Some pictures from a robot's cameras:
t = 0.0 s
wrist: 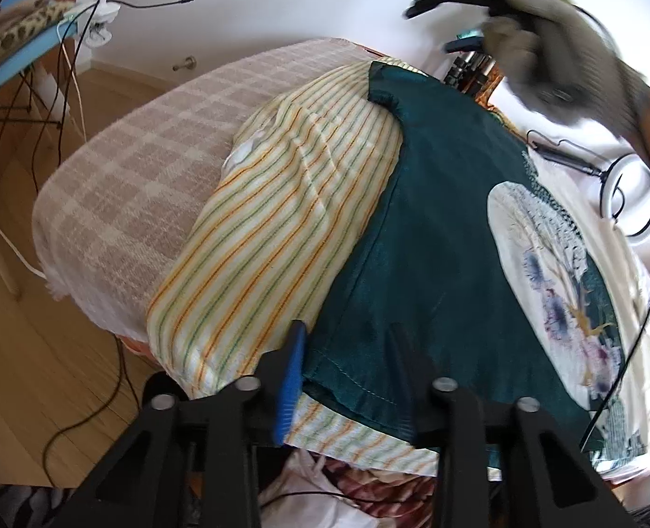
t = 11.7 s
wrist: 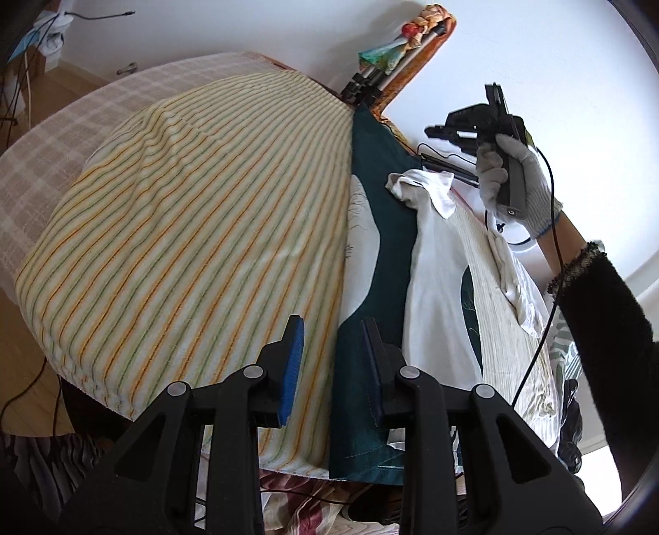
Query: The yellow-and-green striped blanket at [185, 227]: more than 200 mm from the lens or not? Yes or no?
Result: no
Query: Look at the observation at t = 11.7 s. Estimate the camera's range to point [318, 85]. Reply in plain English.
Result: Roughly 419 mm from the viewpoint.
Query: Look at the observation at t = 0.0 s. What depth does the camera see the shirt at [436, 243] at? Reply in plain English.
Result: Somewhere near 169 mm.
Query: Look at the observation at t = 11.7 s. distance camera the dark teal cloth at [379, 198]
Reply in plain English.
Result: Looks like 283 mm.
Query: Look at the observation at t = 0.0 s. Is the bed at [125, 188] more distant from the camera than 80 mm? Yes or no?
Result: yes
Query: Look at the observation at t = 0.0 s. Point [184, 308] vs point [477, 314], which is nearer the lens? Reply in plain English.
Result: The closer one is point [184, 308].
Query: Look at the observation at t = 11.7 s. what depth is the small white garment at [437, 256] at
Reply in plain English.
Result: Roughly 300 mm.
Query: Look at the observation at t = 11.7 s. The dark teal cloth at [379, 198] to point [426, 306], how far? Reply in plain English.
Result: 133 mm or so.
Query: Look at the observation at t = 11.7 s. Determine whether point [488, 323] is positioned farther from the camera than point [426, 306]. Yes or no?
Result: yes
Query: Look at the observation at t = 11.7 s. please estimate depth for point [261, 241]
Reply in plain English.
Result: It's roughly 165 mm from the lens.
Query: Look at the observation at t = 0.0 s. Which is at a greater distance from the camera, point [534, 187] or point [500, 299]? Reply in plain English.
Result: Point [534, 187].
